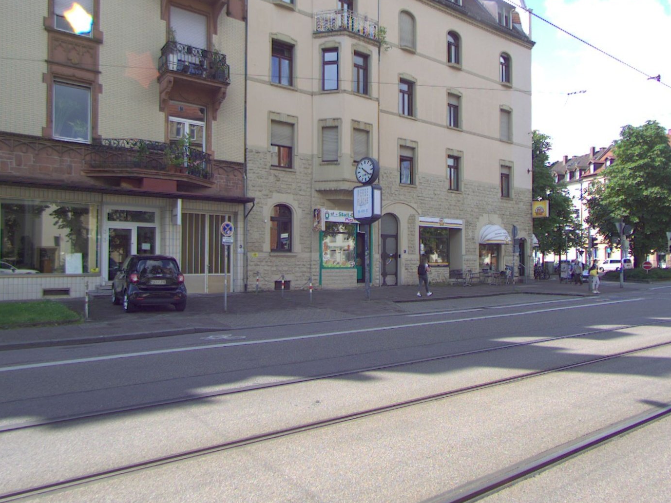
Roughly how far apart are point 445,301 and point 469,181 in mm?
12452

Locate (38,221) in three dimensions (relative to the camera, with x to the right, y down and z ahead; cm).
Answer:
(-1257, -123, 1955)

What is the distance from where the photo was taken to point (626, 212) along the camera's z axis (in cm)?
4303

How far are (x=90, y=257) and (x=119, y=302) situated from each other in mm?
3052

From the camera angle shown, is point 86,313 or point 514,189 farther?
point 514,189

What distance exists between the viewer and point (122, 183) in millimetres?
15833

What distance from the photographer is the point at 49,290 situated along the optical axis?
1505 cm

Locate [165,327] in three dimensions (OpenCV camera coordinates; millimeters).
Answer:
(-3809, 1635, 10546)

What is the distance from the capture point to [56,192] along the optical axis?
15.2 metres

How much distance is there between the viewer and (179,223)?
59.2 ft

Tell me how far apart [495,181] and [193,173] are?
1990cm

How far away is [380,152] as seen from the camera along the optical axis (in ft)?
79.8

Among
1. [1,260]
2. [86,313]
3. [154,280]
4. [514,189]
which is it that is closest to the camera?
[86,313]

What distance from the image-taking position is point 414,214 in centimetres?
2576

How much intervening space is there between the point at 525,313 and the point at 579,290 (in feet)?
40.2

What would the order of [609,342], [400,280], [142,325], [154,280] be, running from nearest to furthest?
[609,342] → [142,325] → [154,280] → [400,280]

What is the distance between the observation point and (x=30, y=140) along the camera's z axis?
48.4ft

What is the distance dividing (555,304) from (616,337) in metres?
7.73

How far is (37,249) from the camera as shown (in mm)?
19318

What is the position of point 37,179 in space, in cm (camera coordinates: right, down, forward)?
(-908, -210, 1408)

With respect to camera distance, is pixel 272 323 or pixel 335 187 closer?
pixel 272 323

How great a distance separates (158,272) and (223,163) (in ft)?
23.4

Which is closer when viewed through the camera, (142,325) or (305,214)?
(142,325)
